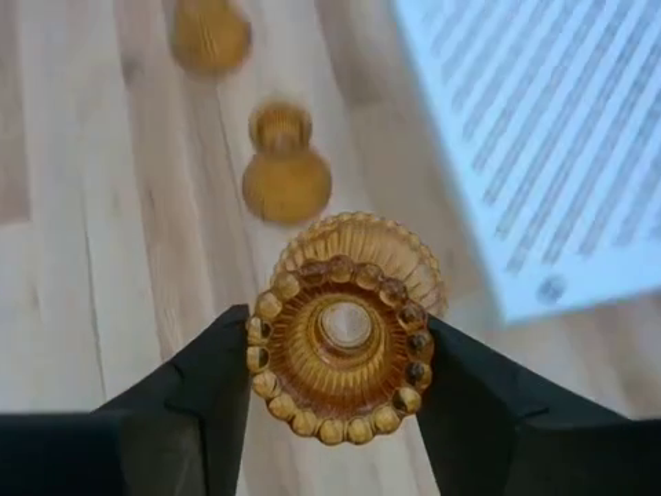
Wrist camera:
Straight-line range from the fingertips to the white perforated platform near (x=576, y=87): 185 mm.
